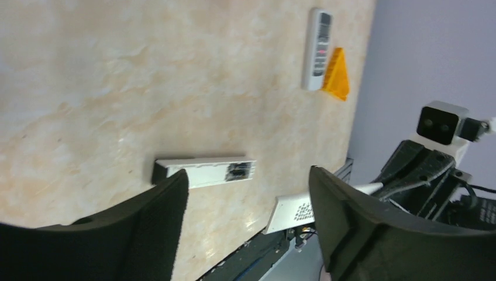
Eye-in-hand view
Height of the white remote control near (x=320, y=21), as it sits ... 2 centimetres.
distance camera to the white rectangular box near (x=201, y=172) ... 28 centimetres.
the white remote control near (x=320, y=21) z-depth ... 41 centimetres.
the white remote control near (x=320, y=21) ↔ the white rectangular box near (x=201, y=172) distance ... 32 centimetres.
